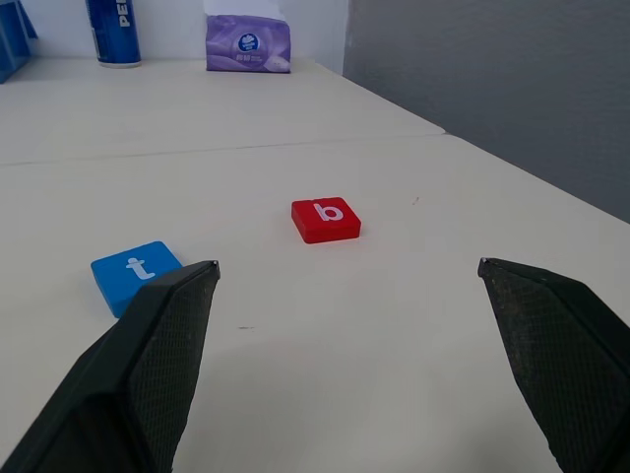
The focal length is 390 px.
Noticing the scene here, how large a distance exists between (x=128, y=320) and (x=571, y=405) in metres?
0.08

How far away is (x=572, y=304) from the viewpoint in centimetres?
7.0

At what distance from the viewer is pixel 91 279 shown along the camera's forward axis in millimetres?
178

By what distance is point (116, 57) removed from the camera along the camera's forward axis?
0.55 metres

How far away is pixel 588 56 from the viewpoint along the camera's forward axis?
39.2 cm

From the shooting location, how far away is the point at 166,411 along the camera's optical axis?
0.226 feet

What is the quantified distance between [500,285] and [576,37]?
440mm

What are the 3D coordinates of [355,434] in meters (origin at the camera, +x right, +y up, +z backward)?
(0.014, -0.062, -0.121)

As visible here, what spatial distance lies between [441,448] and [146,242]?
165mm

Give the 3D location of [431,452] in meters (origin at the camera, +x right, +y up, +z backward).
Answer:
(0.036, -0.064, -0.113)

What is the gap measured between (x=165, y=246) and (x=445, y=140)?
0.31 metres

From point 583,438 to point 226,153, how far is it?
0.29m

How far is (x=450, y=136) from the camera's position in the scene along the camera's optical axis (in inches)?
15.86

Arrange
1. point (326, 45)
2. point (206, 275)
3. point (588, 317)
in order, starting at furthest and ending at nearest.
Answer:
1. point (326, 45)
2. point (206, 275)
3. point (588, 317)

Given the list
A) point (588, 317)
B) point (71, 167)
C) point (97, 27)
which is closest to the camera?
point (588, 317)

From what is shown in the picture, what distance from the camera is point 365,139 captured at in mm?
371

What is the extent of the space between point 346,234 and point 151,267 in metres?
0.10

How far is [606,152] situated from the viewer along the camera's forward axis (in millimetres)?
392

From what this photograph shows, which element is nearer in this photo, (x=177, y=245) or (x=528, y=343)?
(x=528, y=343)

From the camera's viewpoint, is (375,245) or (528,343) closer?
(528,343)

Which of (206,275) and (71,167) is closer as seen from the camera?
(206,275)

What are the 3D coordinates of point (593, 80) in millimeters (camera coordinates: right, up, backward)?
(289, 160, -392)

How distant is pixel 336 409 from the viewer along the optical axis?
0.13 meters
